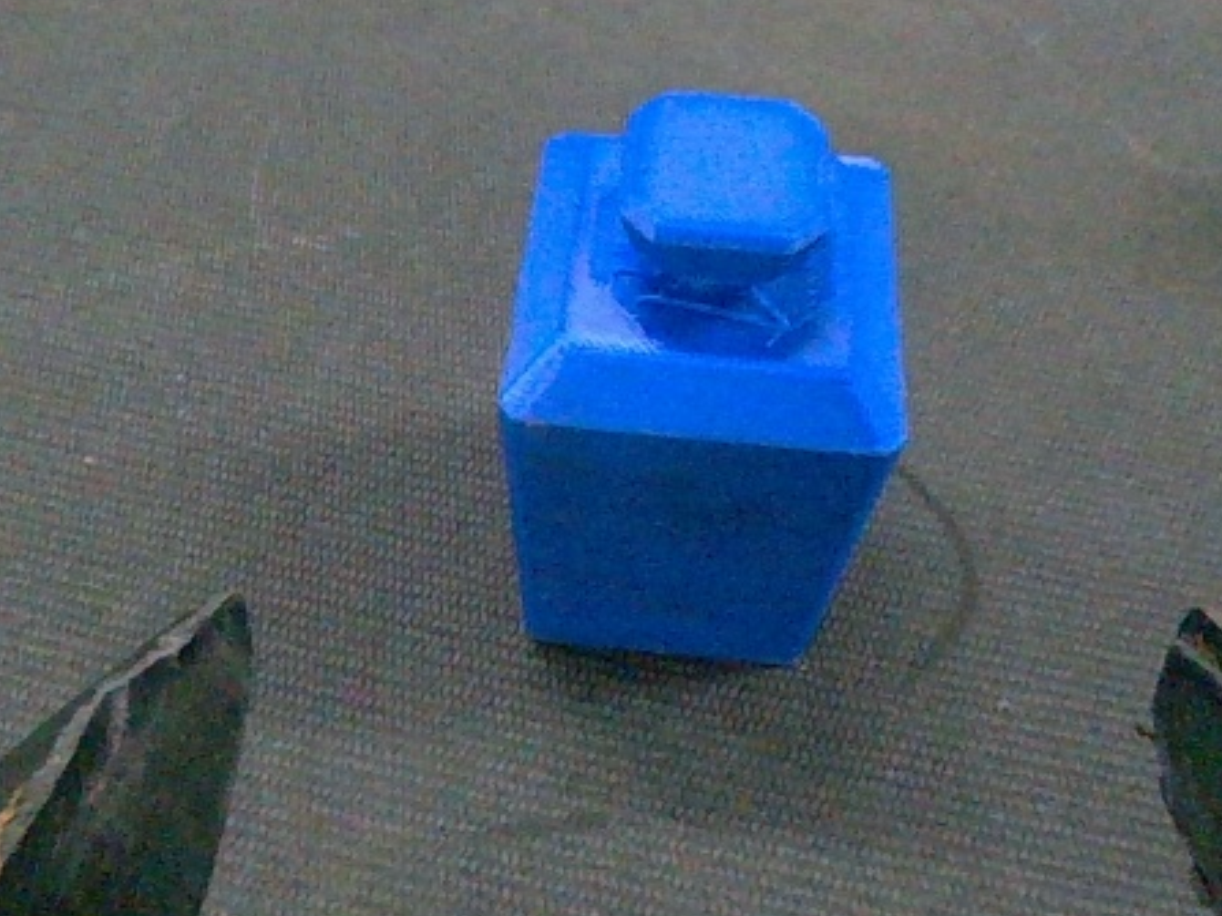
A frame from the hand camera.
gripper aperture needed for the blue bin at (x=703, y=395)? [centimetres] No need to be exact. 5
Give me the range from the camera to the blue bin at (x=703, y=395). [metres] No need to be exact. 0.13
